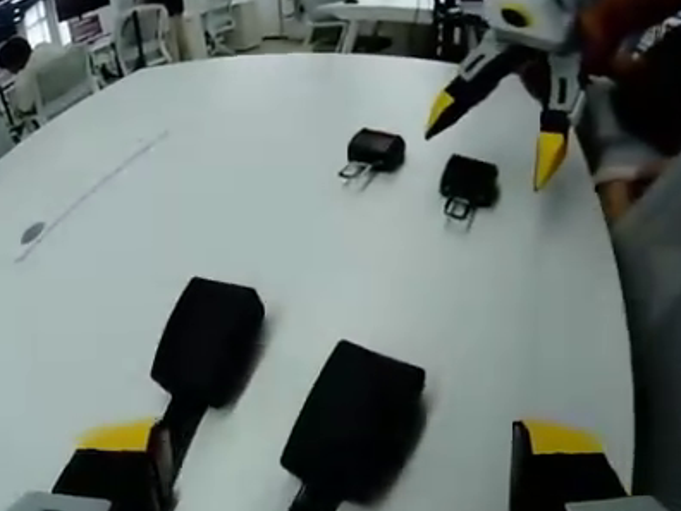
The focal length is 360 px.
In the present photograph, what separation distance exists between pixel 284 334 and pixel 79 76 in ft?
7.758

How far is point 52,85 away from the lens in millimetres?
1458

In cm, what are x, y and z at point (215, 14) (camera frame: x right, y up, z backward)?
(-139.4, 269.1, -325.9)

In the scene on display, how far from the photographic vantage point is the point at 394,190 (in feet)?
1.023

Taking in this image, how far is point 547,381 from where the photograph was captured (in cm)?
17.7

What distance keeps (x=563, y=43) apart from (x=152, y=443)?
0.345 metres

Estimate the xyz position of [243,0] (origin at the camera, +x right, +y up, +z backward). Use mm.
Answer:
(-1182, 3102, -3543)

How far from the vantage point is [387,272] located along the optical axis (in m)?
0.245

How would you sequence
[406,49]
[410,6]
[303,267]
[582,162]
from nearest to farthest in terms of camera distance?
[303,267] → [582,162] → [410,6] → [406,49]

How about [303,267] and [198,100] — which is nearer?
[303,267]

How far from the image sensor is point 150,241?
11.13 inches

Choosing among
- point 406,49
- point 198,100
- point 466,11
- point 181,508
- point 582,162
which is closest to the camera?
point 181,508

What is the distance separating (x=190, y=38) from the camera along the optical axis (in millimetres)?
2812

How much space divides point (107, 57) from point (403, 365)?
3089 millimetres

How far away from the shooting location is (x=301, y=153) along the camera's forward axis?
368 millimetres

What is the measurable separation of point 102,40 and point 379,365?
3.635 metres

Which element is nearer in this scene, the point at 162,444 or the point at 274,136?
the point at 162,444

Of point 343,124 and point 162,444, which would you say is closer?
point 162,444

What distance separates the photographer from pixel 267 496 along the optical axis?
0.146 metres

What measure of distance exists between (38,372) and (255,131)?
35.1cm

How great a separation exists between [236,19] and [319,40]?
221.8 cm

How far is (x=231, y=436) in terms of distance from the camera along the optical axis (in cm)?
16.9

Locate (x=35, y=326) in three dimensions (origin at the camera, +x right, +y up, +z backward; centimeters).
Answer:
(-25.1, -6.0, -21.8)
